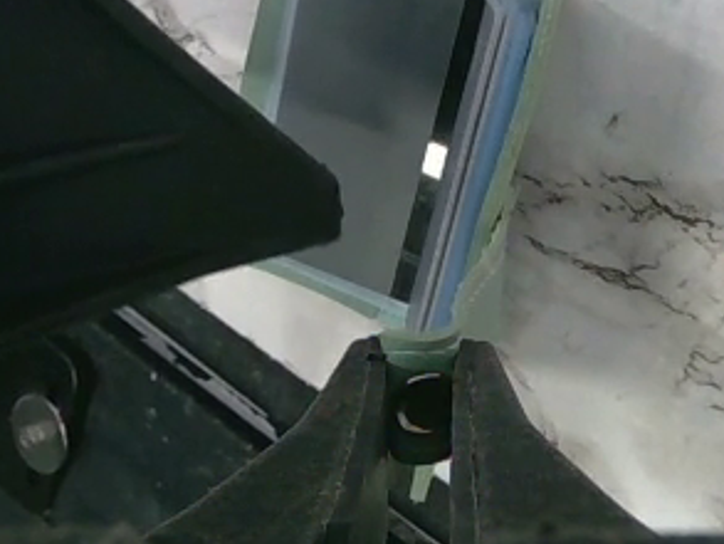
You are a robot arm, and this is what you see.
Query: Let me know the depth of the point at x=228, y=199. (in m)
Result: approx. 0.166 metres
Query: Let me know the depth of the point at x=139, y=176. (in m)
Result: approx. 0.156 metres
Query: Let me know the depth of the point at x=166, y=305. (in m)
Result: approx. 0.335 metres
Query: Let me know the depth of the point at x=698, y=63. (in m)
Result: approx. 0.214 metres
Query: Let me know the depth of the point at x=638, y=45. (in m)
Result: approx. 0.222 metres
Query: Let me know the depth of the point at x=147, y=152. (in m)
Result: approx. 0.156 metres
